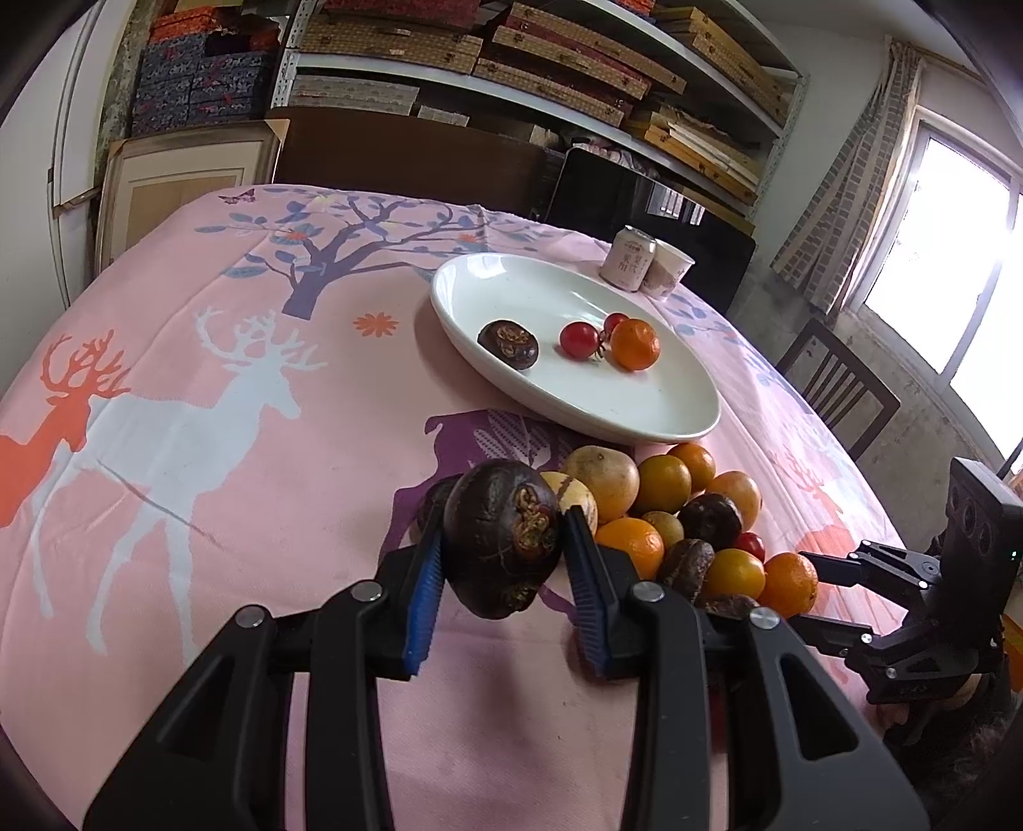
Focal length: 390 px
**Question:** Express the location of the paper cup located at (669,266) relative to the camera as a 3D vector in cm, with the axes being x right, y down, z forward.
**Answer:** (24.9, -23.5, 53.0)

